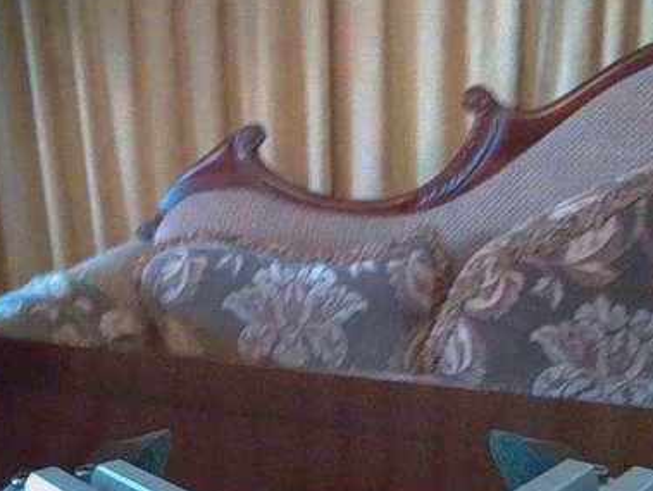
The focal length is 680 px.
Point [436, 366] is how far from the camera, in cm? 136 cm.
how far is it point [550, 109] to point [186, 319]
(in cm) 92 cm.
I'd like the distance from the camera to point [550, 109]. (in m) 1.51 m.
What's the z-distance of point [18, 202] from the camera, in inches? 100 in.
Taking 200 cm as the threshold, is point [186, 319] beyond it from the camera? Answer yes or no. No.
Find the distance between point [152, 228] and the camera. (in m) 1.80 m.
